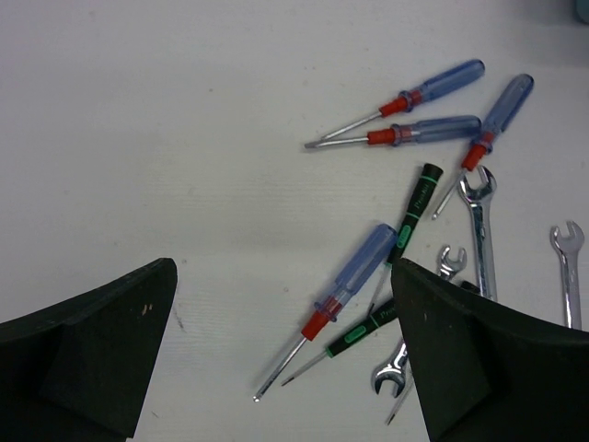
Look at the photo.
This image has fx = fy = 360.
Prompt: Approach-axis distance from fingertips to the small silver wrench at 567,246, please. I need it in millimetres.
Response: 113 mm

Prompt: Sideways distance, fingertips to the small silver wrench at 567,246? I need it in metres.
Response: 0.258 m to the right

